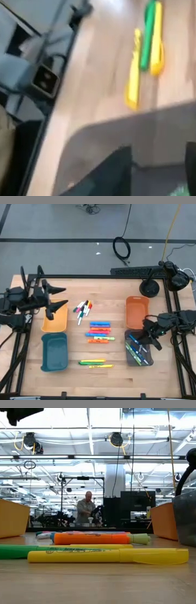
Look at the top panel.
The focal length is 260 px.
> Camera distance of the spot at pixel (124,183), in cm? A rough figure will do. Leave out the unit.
8
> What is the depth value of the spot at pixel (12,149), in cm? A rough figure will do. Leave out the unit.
46
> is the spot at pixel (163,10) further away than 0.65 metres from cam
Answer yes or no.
No.
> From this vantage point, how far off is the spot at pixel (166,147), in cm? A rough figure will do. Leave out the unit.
23
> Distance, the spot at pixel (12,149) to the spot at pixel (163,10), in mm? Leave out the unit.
339
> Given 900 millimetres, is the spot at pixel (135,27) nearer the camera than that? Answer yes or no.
Yes.
